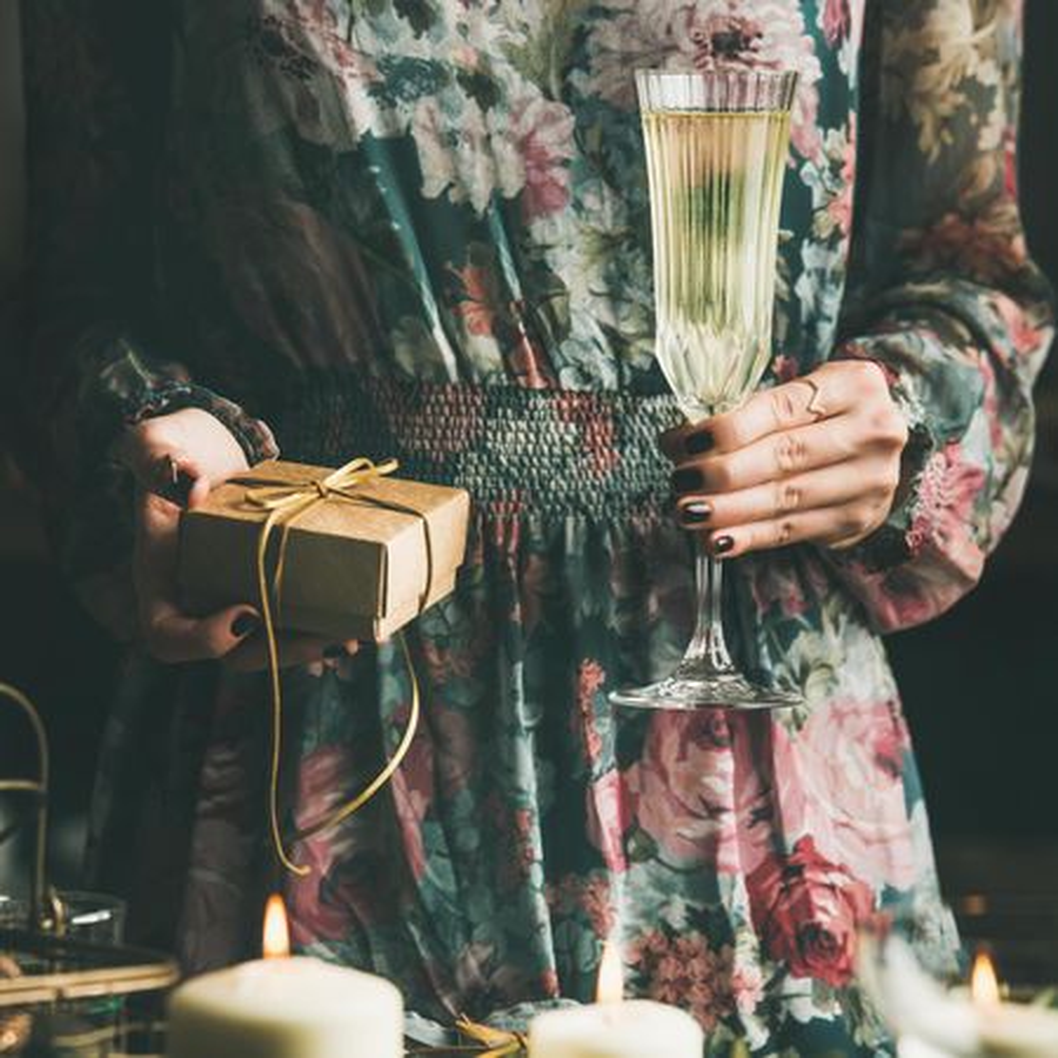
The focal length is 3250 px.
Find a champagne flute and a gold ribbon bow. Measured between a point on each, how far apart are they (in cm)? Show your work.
Champagne flute: at (715, 302), depth ≈ 109.6 cm
Gold ribbon bow: at (285, 516), depth ≈ 105.7 cm
Difference across the image ≈ 16.0 cm
Depth difference = 109.6 − 105.7 = 3.9 cm
Total distance = √(difference across the image² + depth difference²) = √(16.0² + 3.9²) = 16.5 cm
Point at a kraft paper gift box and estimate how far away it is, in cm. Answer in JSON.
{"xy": [325, 548], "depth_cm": 105.0}
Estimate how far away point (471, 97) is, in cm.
117.2
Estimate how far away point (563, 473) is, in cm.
118.5
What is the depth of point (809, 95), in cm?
120.2
